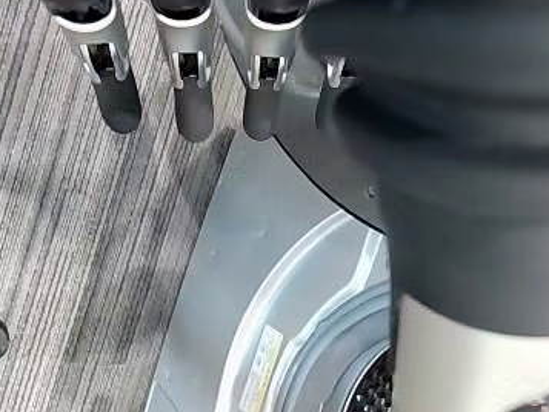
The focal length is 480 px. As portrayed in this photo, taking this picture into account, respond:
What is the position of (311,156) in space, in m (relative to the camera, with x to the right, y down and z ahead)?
(0.029, -0.040, 0.388)

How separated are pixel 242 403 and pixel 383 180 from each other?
459mm

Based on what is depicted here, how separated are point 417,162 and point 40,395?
0.645m

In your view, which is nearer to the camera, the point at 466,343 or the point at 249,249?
the point at 466,343

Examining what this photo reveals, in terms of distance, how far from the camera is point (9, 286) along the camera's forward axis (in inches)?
21.16

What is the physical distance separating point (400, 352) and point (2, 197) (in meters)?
0.549

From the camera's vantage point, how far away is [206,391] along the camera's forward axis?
51.8 centimetres

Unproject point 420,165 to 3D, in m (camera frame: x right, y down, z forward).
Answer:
(0.016, -0.005, 0.055)

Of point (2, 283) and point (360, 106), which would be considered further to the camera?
point (2, 283)

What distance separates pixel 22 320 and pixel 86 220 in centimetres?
13.8

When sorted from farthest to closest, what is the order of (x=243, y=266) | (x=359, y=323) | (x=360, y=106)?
(x=243, y=266)
(x=359, y=323)
(x=360, y=106)

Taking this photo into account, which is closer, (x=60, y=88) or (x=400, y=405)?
(x=400, y=405)

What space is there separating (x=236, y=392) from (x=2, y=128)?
1.221 feet

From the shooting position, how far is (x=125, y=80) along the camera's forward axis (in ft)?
0.479

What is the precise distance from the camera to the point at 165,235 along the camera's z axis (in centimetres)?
62.5

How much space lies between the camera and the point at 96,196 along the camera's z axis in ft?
1.877

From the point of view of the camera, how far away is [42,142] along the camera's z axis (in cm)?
53.2

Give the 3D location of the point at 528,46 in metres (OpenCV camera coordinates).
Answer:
(0.023, -0.014, 0.046)

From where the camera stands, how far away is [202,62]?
6.00 inches

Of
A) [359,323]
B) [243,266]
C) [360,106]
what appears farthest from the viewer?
[243,266]

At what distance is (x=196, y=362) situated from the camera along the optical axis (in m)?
0.551

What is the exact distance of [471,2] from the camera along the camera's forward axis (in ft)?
0.153

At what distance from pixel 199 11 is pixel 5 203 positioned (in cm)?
48.0
